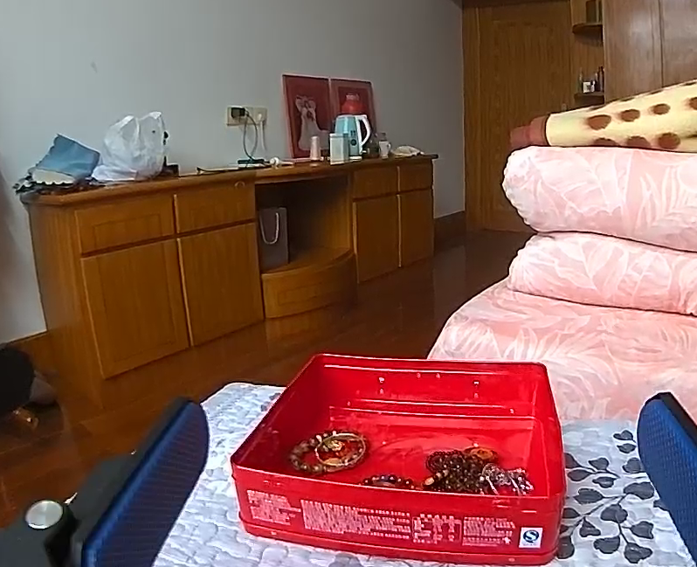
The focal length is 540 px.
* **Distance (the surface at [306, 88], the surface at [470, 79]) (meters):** 1.92
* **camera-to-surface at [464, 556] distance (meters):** 0.35
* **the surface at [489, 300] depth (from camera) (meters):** 1.08
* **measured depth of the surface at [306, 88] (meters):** 2.82
